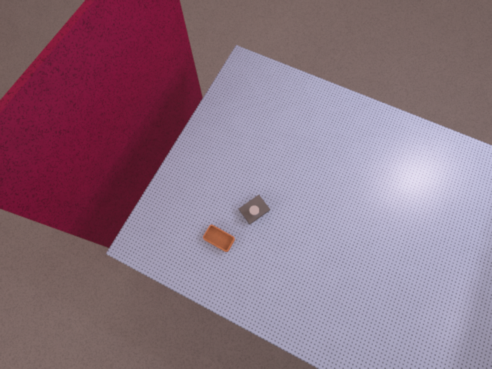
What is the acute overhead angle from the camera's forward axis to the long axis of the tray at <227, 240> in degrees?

59

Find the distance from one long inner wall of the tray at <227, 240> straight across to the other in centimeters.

3.8

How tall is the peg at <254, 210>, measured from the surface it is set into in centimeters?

2.2

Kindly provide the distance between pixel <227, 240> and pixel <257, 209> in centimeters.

11.7

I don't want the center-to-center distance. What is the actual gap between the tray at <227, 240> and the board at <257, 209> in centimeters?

5.5

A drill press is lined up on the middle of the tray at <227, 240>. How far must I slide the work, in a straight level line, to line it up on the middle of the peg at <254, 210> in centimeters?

11.8

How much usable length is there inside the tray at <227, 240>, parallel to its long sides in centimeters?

7.1

